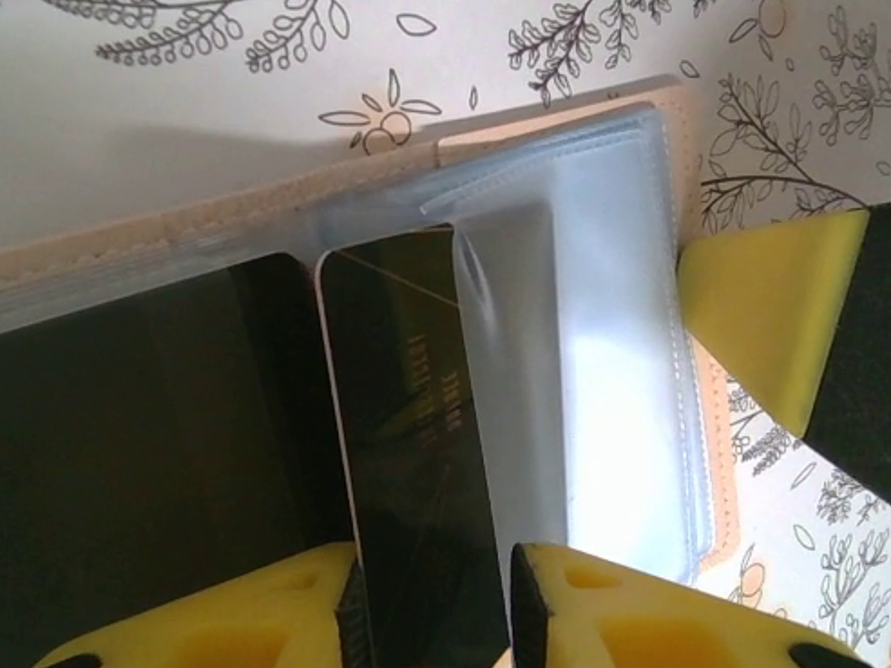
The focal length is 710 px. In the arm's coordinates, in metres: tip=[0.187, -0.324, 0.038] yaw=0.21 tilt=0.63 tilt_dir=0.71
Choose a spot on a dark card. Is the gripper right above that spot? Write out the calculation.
Dark card: at (417, 460)
Going straight down, the gripper lands at: (440, 570)
Error right in the picture ≈ -0.002 m
Error up in the picture ≈ 0.015 m
Picture right, in the arm's axes = (cos(yaw), sin(yaw)) = (cos(0.21), sin(0.21)) = (0.978, 0.208)
Picture up, in the arm's axes = (-sin(yaw), cos(yaw)) = (-0.208, 0.978)
Move = error right × picture right + error up × picture up = -0.002 × (0.978, 0.208) + 0.015 × (-0.208, 0.978) = (-0.005, 0.014) m
Goal = tip + move = (0.187, -0.324) + (-0.005, 0.014) = (0.182, -0.310) m
Distance to move = √((-0.005)² + 0.014²) = 0.015 m
Lined up (within 0.02 m)? 0.015 < 0.02, so yes
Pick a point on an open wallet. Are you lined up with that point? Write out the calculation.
Open wallet: at (589, 370)
Going straight down, the gripper lands at: (440, 570)
Error right in the picture ≈ 0.045 m
Error up in the picture ≈ 0.017 m
Picture right, in the arm's axes = (cos(yaw), sin(yaw)) = (cos(0.21), sin(0.21)) = (0.978, 0.208)
Picture up, in the arm's axes = (-sin(yaw), cos(yaw)) = (-0.208, 0.978)
Move = error right × picture right + error up × picture up = 0.045 × (0.978, 0.208) + 0.017 × (-0.208, 0.978) = (0.040, 0.026) m
Goal = tip + move = (0.187, -0.324) + (0.040, 0.026) = (0.227, -0.298) m
Distance to move = √(0.040² + 0.026²) = 0.048 m
Lined up (within 0.02 m)? 0.048 ≥ 0.02, so no
